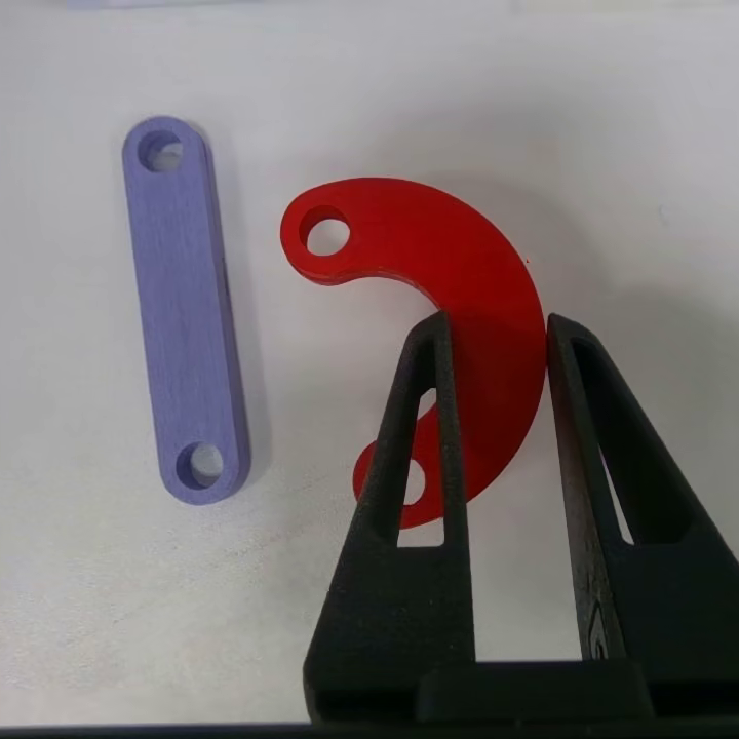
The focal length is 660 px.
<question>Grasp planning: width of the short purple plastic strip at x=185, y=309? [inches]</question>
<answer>~0.8 inches</answer>
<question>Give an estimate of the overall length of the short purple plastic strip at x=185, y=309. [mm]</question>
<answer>~87 millimeters</answer>
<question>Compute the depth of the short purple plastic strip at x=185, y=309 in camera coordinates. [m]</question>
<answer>~0.144 meters</answer>
